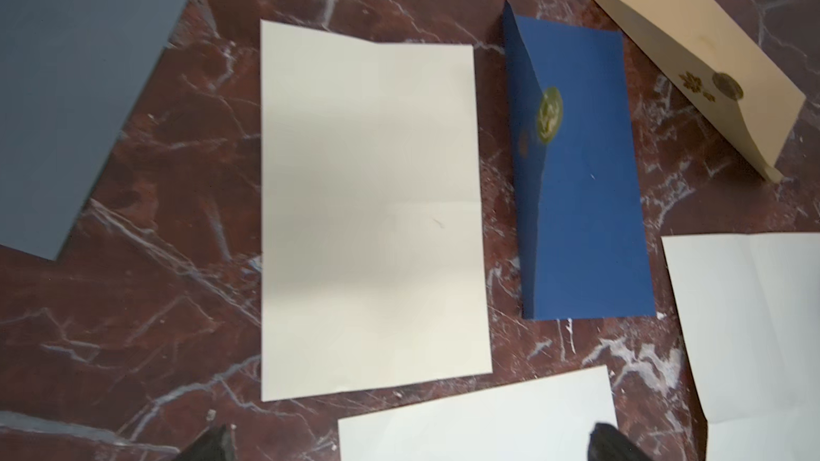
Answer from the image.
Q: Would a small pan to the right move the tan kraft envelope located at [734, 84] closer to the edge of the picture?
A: no
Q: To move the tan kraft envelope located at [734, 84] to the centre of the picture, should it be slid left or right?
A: left
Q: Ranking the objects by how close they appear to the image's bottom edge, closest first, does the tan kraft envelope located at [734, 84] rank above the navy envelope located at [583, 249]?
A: no
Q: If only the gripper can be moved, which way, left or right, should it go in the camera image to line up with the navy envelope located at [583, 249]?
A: right
